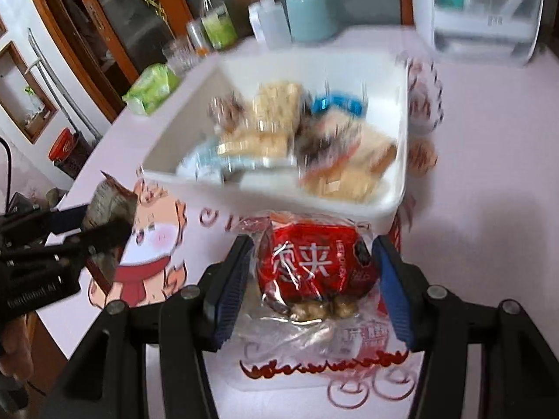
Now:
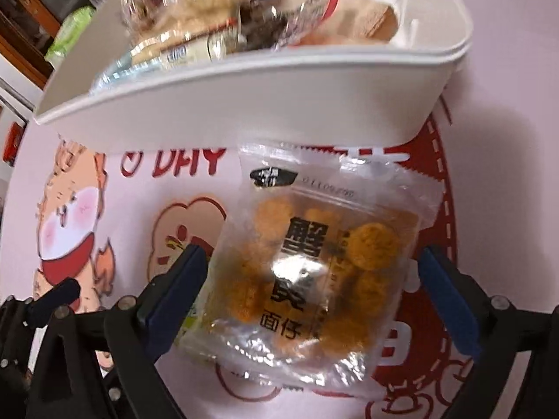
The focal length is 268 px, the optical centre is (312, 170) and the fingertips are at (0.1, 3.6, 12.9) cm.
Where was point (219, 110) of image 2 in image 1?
[279, 208]
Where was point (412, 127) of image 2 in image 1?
[383, 231]
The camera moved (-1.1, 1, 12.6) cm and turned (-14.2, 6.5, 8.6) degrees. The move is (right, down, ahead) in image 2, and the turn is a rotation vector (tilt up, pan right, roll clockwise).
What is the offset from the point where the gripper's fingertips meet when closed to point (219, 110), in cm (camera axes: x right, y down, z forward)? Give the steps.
In image 1: (279, 208)
Lens distortion: too large to triangulate
Depth by eye ≈ 12.1 cm
Right of the camera ≈ -4.5 cm
Down from the camera ≈ -2.9 cm
Offset = (right, down, depth) − fingertips = (-4.5, -2.9, 12.1) − (0.1, 3.6, 12.9) = (-4.6, -6.5, -0.8) cm
Between the fingers? no
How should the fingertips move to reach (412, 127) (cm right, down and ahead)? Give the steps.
In image 1: (383, 231)
Lens distortion: small
Without the rotation = (383, 231) rotated by (14.2, -6.5, -8.6) degrees = (353, 155)
Parallax in x = 353 − 412 = -59 px
Pixels from centre = 353 − 312 = 41 px
Depth = (focal length × move right − pixels from centre × move ahead) / parallax = (268 × (-1.1) − 41 × 12.6) / (-59) = (-294.8 − 516.6) / (-59) = -811.4 / (-59) = 13.8 cm
Right of the camera ≈ 5.5 cm
Down from the camera ≈ -2.4 cm
Offset = (right, down, depth) − fingertips = (5.5, -2.4, 13.8) − (0.1, 3.6, 12.9) = (5.4, -6.0, 0.9) cm
Between the fingers? no
